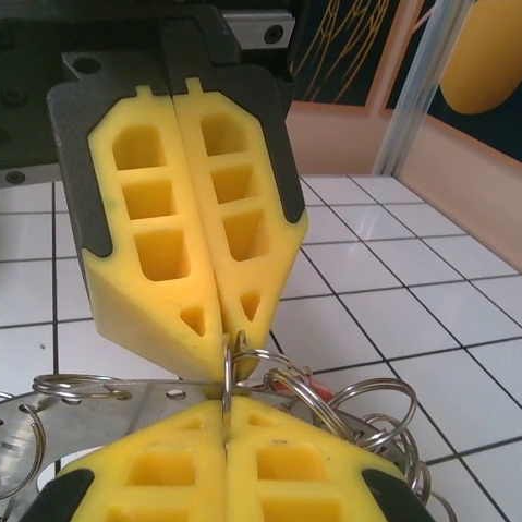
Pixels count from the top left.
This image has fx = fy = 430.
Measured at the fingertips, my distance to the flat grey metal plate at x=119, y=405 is 29 millimetres.
